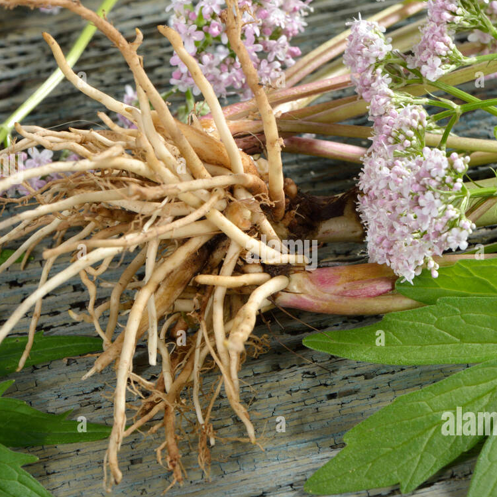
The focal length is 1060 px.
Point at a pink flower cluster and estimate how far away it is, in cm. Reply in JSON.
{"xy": [403, 169], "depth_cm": 23.8}
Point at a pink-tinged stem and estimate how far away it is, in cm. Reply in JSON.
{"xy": [344, 77], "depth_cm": 27.9}
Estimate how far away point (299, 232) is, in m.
0.272
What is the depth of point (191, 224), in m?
0.249
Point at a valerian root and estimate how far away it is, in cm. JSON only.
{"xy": [152, 232], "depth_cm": 23.9}
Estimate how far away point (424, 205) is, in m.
0.234
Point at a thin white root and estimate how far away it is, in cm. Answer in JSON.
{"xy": [24, 310], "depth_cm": 22.7}
